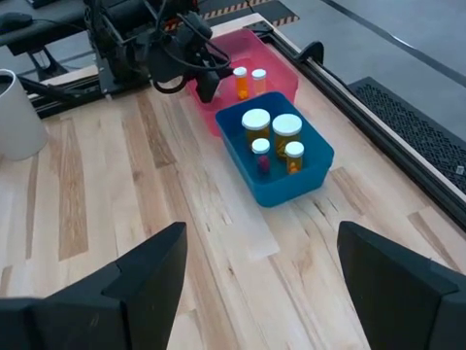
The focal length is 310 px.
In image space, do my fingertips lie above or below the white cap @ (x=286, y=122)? below
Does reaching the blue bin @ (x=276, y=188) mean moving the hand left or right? right
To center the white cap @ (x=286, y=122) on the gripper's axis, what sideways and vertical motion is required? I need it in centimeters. right 8.3; down 4.0
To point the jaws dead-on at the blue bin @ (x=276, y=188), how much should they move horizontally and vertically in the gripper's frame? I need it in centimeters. right 5.9; down 11.8
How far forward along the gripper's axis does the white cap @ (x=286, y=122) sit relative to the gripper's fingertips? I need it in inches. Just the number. 15.8
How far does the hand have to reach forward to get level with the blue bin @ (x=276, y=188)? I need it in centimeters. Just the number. 31.9
